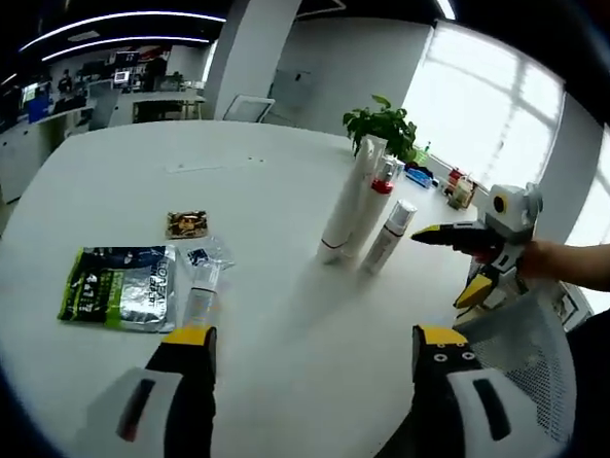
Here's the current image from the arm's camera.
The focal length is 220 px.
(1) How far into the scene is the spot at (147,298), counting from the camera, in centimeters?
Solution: 17.6 cm, roughly.
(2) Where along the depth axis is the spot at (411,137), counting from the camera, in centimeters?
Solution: The camera is 87.5 cm from the spot at (411,137).
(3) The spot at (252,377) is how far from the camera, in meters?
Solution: The camera is 0.158 m from the spot at (252,377).
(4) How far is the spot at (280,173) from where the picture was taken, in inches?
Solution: I'd estimate 21.8 in.
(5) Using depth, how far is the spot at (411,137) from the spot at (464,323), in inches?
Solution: Approximately 35.0 in.
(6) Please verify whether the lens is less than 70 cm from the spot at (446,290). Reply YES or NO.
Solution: YES
